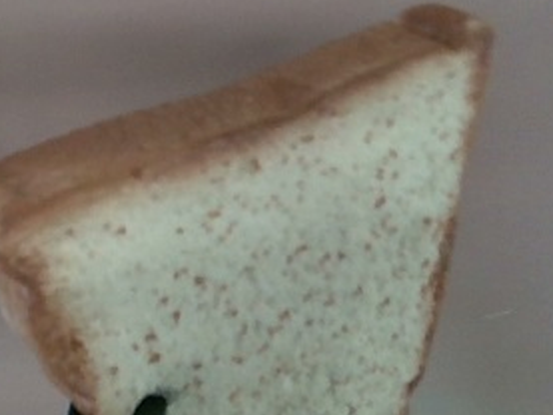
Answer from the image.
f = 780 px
Question: Which one is closer to the lens, the spot at pixel (504, 246) or the spot at pixel (260, 172), in this image?
Answer: the spot at pixel (260, 172)

Question: What's the depth to the spot at pixel (128, 382)?
Answer: 14.0 cm

Question: Is the spot at pixel (450, 358) set back farther from the camera than the spot at pixel (38, 106)? Write 1 for yes and 0 for no.
Answer: 1

Question: Which lies at the greater depth: the spot at pixel (38, 306) or the spot at pixel (362, 160)?
Answer: the spot at pixel (362, 160)

Question: Using depth, how far is the spot at pixel (260, 172) from the spot at pixel (38, 106)?
Answer: 21.7 cm

Question: Please compute the straight-line distance between the spot at pixel (362, 160) and the spot at pixel (450, 358).
Answer: 33.7 cm

